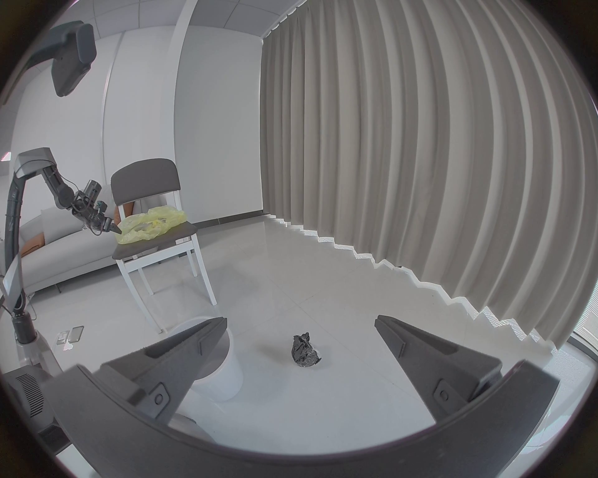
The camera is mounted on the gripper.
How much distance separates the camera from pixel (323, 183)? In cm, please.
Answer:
about 139.0 cm
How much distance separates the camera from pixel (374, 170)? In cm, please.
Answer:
about 101.6 cm
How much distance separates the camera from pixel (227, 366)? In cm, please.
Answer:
about 31.7 cm
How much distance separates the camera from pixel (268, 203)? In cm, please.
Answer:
about 234.3 cm
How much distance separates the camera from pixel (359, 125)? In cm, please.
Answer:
about 103.0 cm
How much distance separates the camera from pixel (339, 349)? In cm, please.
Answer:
about 57.5 cm
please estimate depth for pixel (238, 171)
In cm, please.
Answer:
about 205.5 cm
